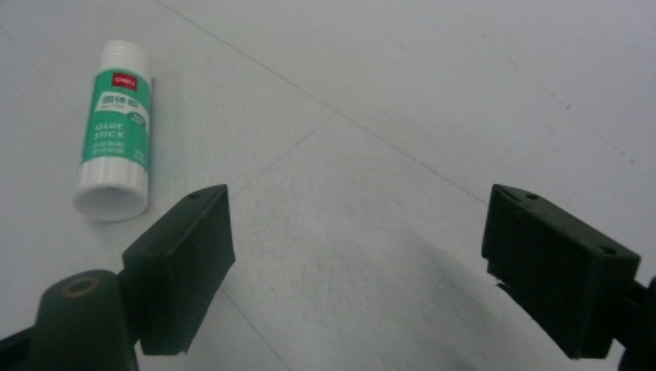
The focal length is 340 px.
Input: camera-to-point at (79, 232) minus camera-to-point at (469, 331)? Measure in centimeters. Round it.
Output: 3
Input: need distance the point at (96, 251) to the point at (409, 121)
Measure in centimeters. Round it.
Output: 15
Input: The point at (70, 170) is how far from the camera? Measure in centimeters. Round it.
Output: 16
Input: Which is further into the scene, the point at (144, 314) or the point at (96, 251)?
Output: point at (96, 251)
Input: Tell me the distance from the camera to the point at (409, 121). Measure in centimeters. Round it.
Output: 16
